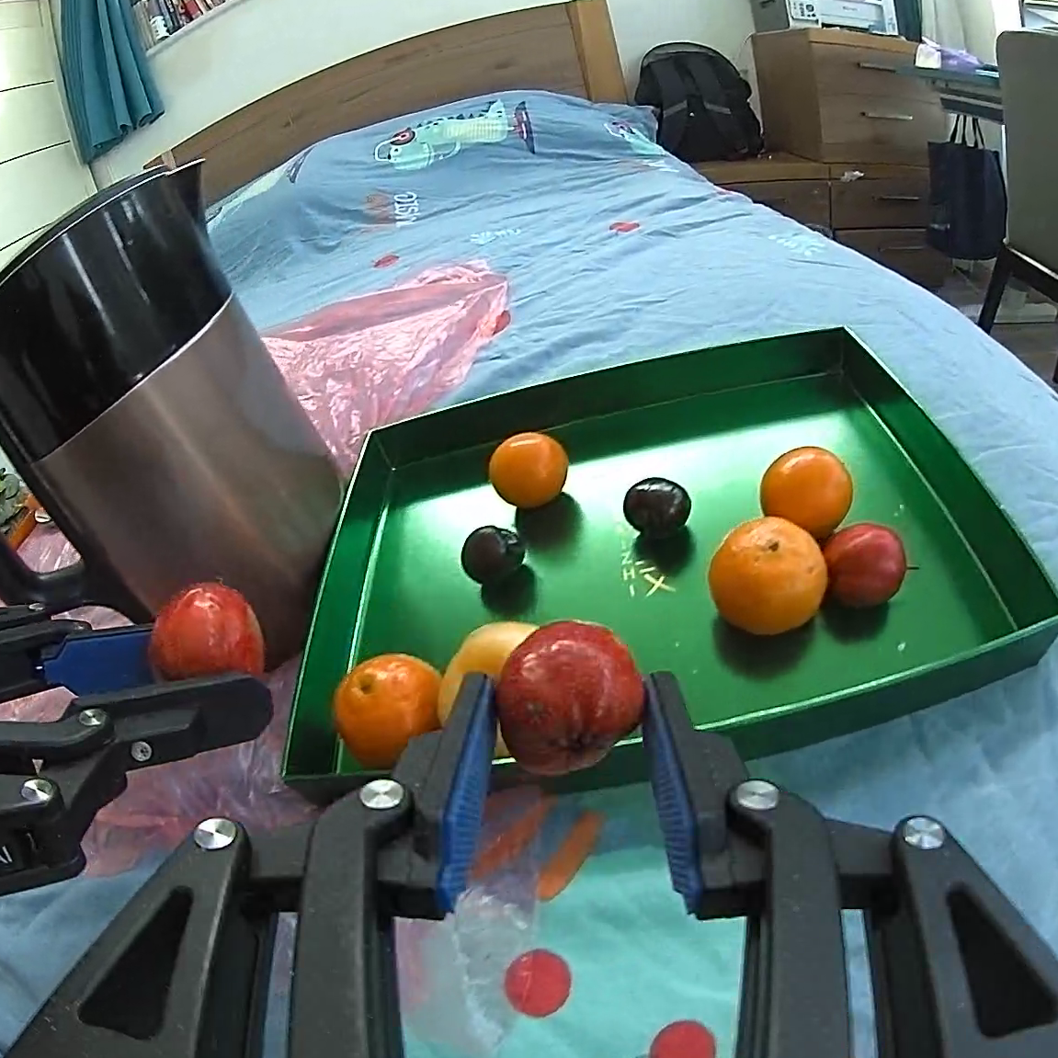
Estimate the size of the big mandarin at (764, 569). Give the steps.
Real size ~ 4.2 cm
Edge pixels: (744, 523), (790, 630)
Apparent size = sqrt((790 - 744)**2 + (630 - 523)**2) = 116 px
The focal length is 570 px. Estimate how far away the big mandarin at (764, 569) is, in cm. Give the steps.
Depth = focal length * real size / apparent size = 570 * 4.2 / 116 = 20.6 cm
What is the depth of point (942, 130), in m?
1.071
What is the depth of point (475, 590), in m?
0.261
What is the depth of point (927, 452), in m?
0.231
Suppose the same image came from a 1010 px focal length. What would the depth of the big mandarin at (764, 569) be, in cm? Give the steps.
Depth = focal length * real size / apparent size = 1010 * 4.2 / 116 = 36.6 cm
